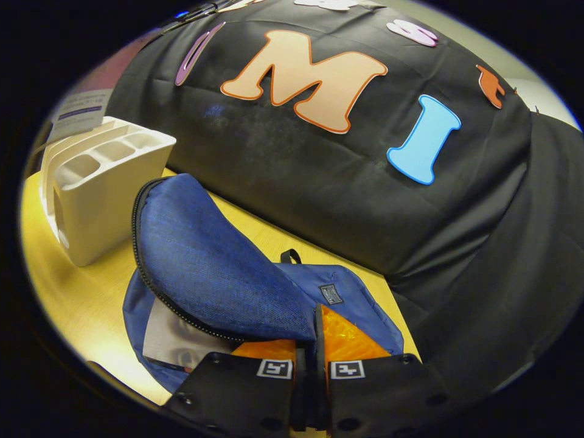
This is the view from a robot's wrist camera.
(1) The point at [337, 160] closer than 0.2 meters to the lens?
Solution: Nope
(2) The point at [347, 292] closer than 0.47 meters to the lens?
Solution: Yep
(3) The point at [411, 146] closer than 0.2 meters to the lens?
Solution: Nope
